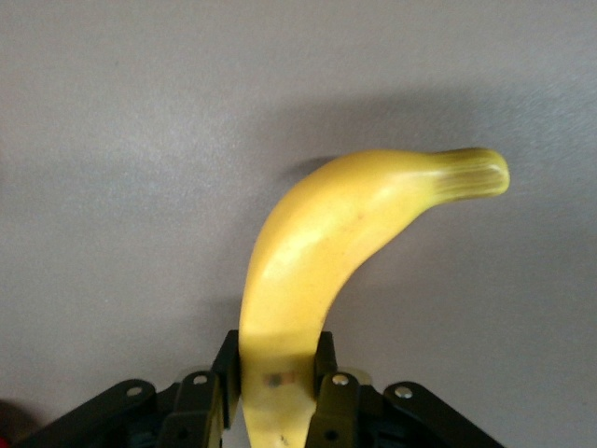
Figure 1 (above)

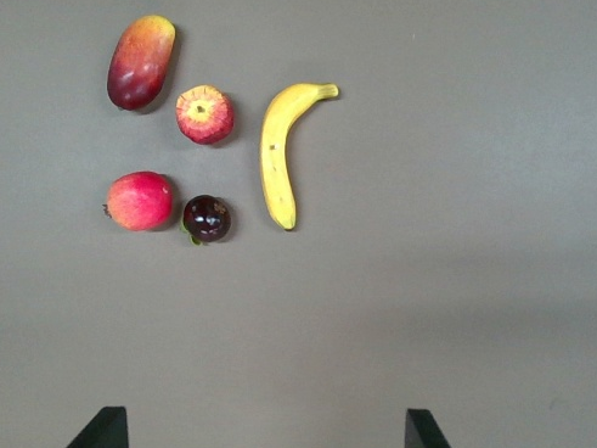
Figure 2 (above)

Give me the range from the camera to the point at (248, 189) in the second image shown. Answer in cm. 63.3 cm
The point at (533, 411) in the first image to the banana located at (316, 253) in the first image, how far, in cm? 14.3 cm
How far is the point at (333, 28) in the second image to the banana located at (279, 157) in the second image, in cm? 18.3 cm
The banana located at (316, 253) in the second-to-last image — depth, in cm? 12.5 cm
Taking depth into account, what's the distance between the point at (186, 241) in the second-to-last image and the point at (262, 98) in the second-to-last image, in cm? 7.3 cm
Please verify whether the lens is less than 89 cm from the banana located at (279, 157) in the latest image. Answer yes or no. yes
